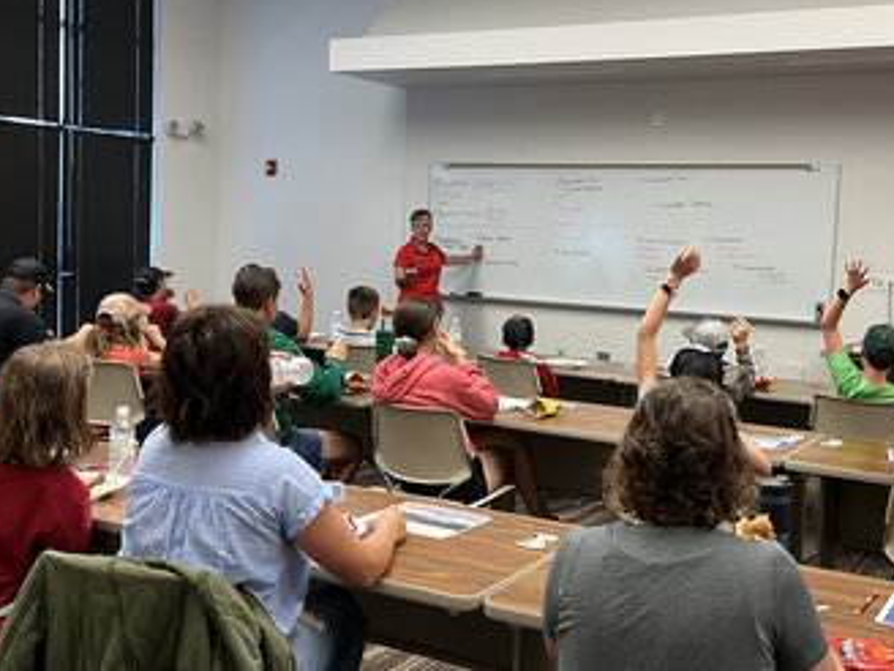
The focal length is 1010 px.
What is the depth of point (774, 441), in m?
3.908
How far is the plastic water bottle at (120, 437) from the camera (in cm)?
304.3
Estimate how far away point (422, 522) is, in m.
2.599
